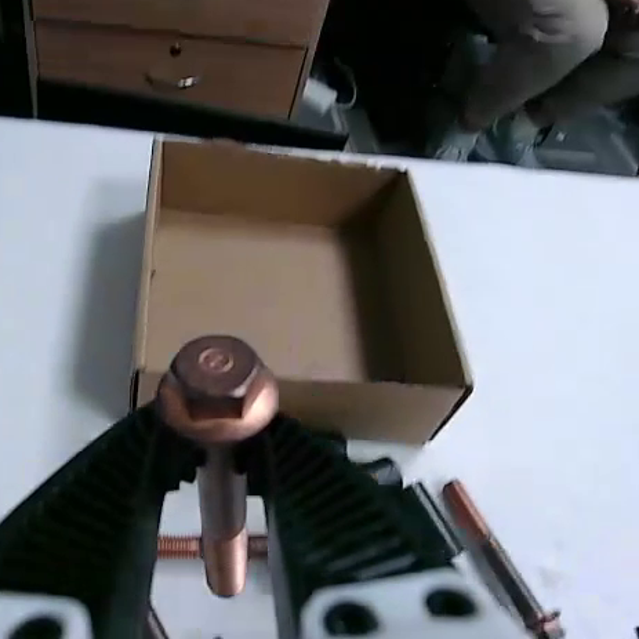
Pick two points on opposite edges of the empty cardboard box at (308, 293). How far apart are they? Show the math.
True span ≈ 15.1 cm
Edge pixels: (141, 271), (450, 312)
Span in the image = √((450 − 141)² + (312 − 271)²) = 312 px
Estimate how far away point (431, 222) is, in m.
0.43
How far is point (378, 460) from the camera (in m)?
0.29
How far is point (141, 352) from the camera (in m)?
0.26
